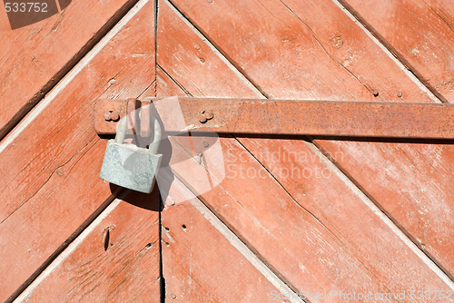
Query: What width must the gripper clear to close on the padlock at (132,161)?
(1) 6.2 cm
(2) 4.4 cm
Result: 1
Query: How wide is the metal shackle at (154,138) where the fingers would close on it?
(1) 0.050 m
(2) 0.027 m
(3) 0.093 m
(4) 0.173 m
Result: 1
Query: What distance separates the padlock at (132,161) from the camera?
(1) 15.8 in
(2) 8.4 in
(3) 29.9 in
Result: 1
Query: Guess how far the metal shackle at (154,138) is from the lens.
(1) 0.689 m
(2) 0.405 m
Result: 2
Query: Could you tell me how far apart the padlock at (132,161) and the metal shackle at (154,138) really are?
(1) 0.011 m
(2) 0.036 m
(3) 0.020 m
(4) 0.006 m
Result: 2
